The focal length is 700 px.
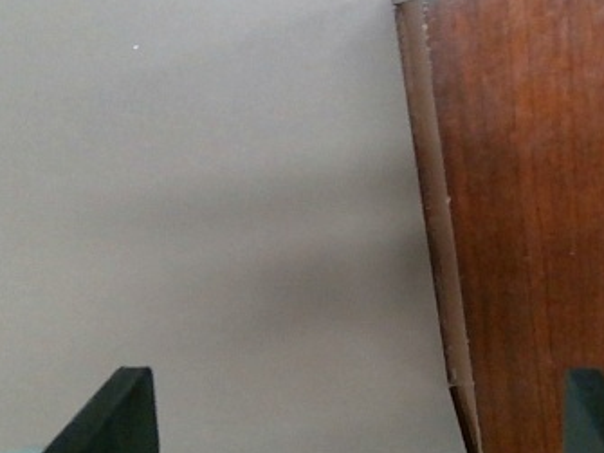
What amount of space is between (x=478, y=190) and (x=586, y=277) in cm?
7.7

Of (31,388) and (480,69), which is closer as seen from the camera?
(480,69)

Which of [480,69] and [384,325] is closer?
[480,69]

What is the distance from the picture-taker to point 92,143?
1.870 feet

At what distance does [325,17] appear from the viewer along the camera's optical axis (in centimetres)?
53.1

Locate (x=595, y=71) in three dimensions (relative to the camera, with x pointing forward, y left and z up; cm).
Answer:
(33.0, -14.6, 7.7)

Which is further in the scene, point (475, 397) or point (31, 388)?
point (31, 388)

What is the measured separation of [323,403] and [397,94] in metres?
0.28

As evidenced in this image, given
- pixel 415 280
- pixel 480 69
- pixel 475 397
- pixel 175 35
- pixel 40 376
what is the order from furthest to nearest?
pixel 40 376, pixel 415 280, pixel 175 35, pixel 475 397, pixel 480 69

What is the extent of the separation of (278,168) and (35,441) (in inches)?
12.79

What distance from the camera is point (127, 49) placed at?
547 mm

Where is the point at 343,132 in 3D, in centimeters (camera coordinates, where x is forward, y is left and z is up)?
(55.6, -3.4, 7.5)

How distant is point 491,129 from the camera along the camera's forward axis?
34.0cm

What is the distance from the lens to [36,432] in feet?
2.12

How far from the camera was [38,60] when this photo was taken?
0.55 metres

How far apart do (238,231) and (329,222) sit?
0.244 ft

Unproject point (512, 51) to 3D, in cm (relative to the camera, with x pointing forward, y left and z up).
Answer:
(32.9, -10.3, 8.6)

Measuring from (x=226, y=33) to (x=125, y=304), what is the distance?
0.24 meters

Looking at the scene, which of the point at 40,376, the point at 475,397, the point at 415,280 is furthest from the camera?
the point at 40,376

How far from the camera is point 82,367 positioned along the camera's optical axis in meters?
0.63

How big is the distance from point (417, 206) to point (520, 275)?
0.21m

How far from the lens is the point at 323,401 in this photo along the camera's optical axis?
0.62 m

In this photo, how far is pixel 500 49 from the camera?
1.079 feet
